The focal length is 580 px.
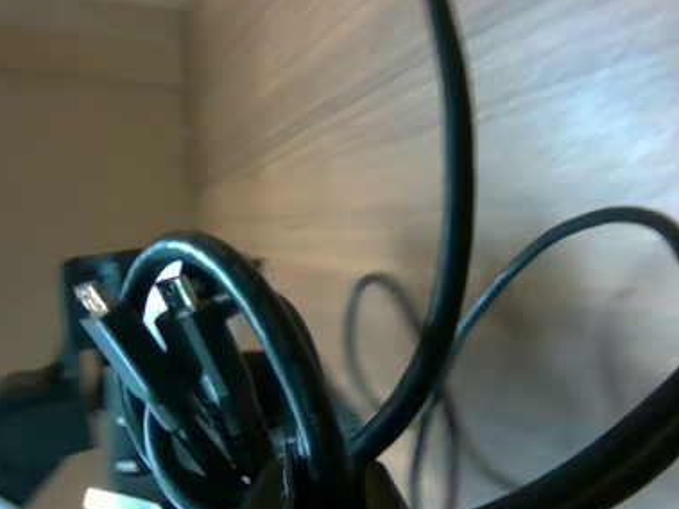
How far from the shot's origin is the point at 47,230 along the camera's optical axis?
32.99 inches

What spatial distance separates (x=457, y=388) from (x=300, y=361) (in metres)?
0.306

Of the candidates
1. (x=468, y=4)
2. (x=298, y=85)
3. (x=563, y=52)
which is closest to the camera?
(x=563, y=52)

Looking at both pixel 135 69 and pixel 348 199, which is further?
pixel 135 69

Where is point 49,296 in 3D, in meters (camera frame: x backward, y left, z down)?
(-0.842, 0.426, 0.062)

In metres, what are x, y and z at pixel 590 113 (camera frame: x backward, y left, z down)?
(-0.276, -0.118, -0.066)

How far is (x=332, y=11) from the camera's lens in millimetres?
482

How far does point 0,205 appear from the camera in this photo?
0.810 meters

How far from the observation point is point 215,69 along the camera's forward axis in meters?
0.759

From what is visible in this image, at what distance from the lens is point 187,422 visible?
5.41 inches

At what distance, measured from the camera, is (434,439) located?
402 millimetres

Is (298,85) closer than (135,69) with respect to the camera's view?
Yes

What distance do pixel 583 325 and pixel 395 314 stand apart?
167 millimetres

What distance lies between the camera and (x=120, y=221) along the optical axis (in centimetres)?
88.0

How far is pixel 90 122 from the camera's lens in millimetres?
853

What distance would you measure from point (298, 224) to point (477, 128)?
263 millimetres

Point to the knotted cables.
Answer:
[212,348]

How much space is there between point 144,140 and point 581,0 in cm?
74.0
